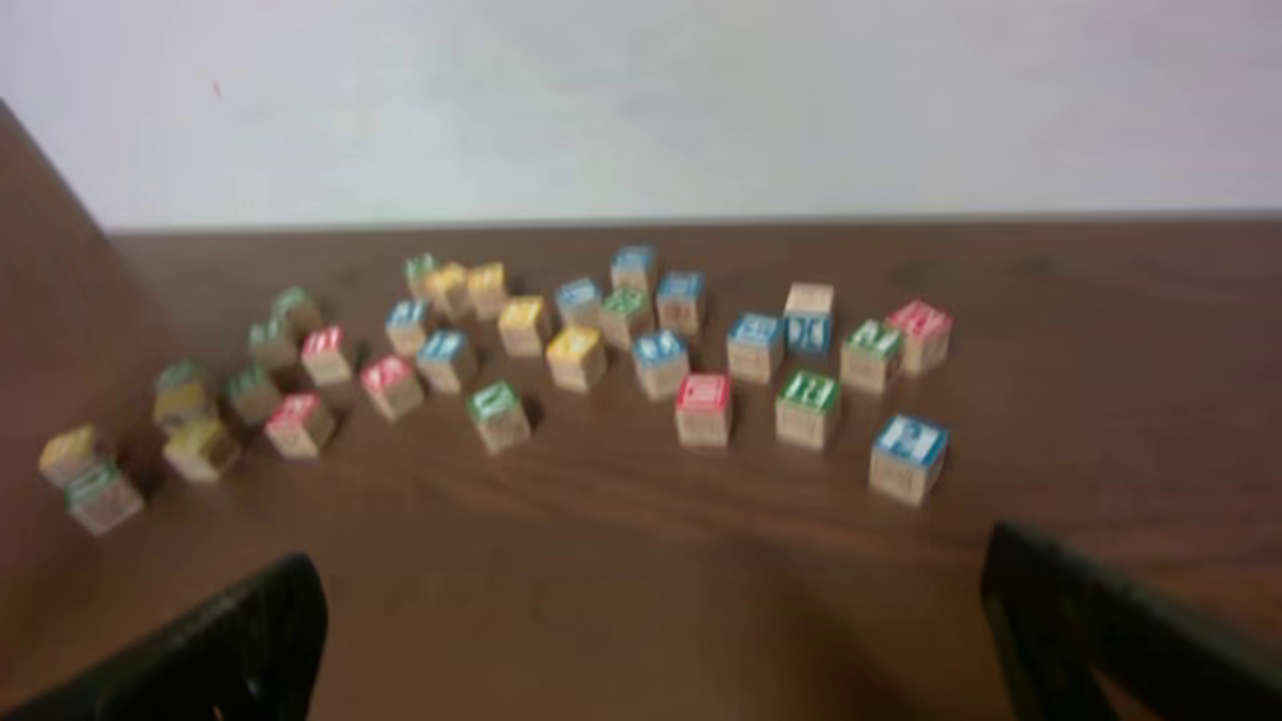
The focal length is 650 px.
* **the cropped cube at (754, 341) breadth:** 1.4 inches
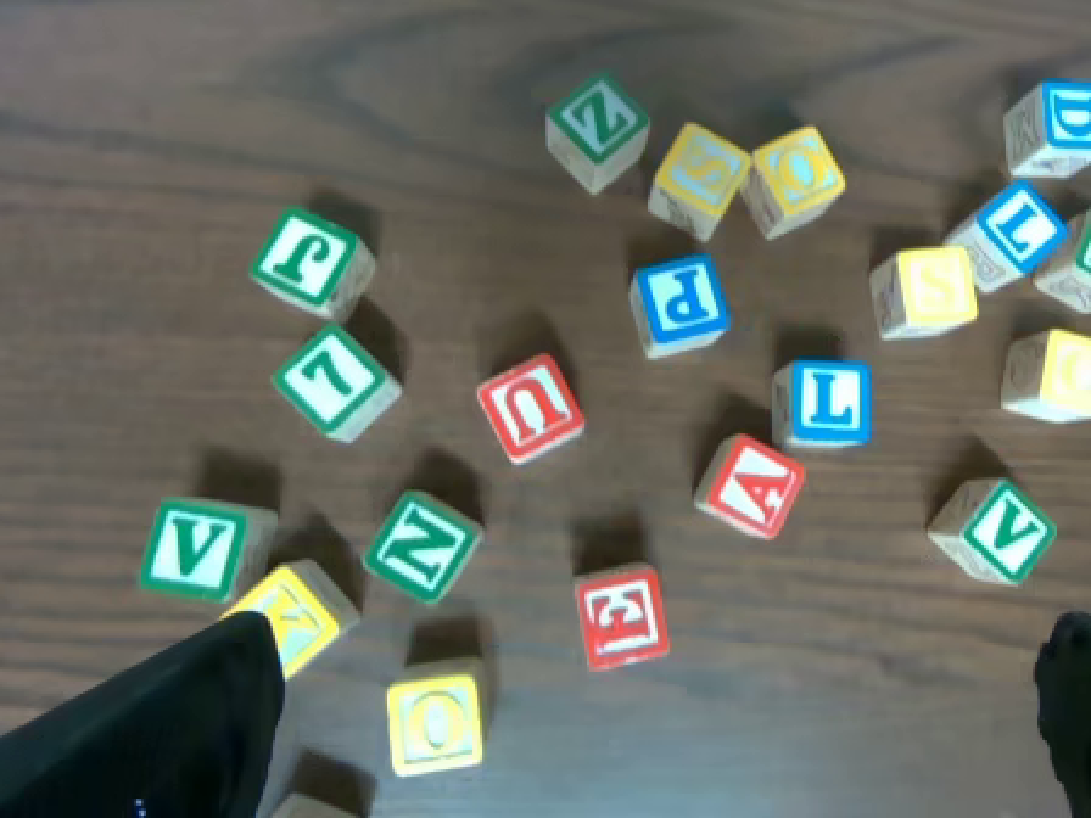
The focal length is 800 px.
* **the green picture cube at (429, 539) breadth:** 1.2 inches
